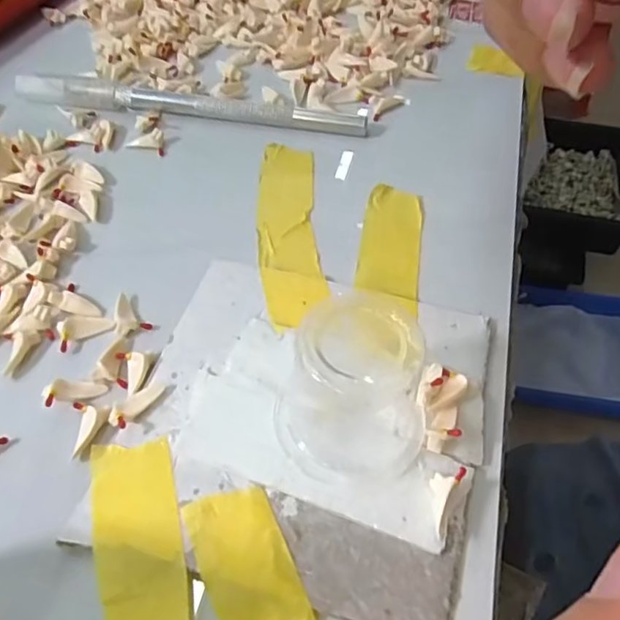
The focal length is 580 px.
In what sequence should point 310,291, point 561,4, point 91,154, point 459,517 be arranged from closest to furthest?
point 561,4 → point 459,517 → point 310,291 → point 91,154

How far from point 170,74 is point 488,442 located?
20.7 cm

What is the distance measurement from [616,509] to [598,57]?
0.781 ft

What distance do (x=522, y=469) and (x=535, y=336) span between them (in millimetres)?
775

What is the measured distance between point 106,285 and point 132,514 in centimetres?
7.8

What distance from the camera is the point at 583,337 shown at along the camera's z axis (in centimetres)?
105.5

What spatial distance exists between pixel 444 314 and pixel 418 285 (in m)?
0.014

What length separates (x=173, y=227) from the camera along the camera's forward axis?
202 millimetres

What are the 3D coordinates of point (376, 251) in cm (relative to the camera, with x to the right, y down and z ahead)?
(2.2, -1.9, 19.2)

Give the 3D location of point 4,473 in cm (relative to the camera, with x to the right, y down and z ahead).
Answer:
(-7.9, 4.2, 14.6)

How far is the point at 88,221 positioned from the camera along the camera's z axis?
203mm

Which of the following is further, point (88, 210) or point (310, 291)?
point (88, 210)

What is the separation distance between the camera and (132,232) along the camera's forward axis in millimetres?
201

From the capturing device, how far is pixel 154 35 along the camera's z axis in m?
0.269

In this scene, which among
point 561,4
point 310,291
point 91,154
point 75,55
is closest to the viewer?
point 561,4

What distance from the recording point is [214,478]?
141mm

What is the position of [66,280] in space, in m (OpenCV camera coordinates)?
(-0.079, -0.009, 0.186)

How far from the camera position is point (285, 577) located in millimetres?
127

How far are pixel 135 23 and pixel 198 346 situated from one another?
0.187 meters

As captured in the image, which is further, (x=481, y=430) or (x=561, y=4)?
(x=481, y=430)

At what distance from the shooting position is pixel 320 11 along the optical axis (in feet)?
0.932

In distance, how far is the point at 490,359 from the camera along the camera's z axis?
0.166 m
